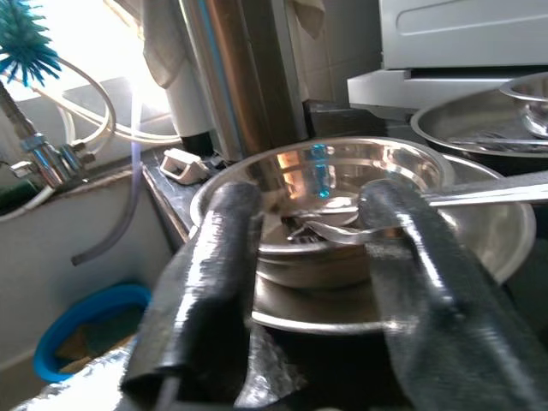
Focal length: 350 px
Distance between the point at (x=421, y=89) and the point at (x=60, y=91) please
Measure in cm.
About 49.8 cm apart.
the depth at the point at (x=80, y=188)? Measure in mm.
Around 491 mm.
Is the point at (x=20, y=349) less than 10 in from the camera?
No
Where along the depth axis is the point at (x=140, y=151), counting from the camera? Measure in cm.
Looks like 51.5 cm.
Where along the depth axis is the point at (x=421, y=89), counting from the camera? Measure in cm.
Somewhere near 48.5 cm.
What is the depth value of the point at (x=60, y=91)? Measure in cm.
It's about 46.8 cm away.
